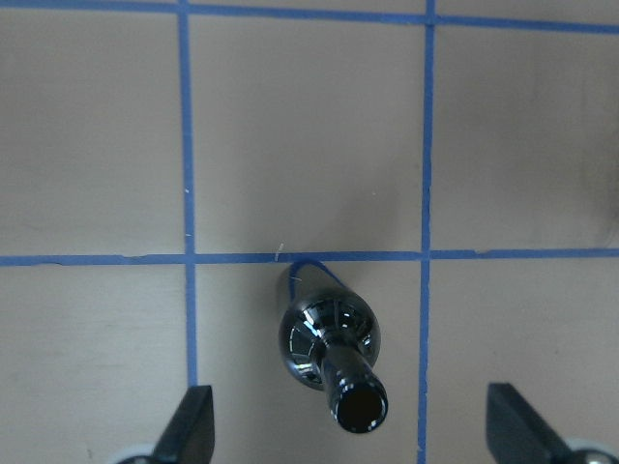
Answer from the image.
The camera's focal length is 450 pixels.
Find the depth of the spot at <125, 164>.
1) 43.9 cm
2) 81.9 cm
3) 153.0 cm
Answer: 1)
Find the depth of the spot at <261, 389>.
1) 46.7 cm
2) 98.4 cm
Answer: 1)
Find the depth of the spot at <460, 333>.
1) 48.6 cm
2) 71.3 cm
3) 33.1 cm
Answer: 1)
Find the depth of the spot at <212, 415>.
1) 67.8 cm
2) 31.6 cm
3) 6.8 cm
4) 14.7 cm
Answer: 4)
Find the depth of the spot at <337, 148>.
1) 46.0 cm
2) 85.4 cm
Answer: 1)
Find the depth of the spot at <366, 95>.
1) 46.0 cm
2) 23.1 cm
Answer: 1)
